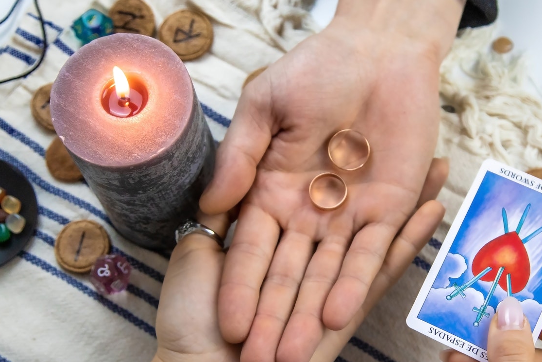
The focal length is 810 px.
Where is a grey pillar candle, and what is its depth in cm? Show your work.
Position in the image: (138, 140)
Edge pixels: (99, 37), (173, 244)
Size in pixels = √((173 − 99)² + (244 − 37)²) = 220 px
Physical size ≈ 10.4 cm
Distance = focal length × physical size ÷ size in pixels = 810 × 10.4 ÷ 220 = 38.3 cm
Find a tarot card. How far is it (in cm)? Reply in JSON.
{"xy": [499, 256], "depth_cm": 42.6}
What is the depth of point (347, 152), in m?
0.465
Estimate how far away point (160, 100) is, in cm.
38.3
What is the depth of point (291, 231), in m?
0.441
